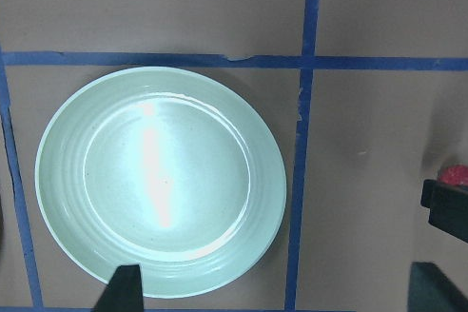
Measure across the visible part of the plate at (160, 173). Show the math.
Actual size ≈ 19.5 cm
Edges: (41, 142), (281, 220)
Apparent size = √((281 - 41)² + (220 - 142)²) = 252 px
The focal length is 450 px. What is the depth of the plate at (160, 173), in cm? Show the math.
Depth = focal length × actual size / apparent size = 450 × 19.5 / 252 = 34.8 cm
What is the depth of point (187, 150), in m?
0.36
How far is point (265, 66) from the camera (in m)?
0.34
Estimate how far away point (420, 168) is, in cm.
37.1
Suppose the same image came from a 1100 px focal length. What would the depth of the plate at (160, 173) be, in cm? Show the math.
Depth = focal length × actual size / apparent size = 1100 × 19.5 / 252 = 85.1 cm
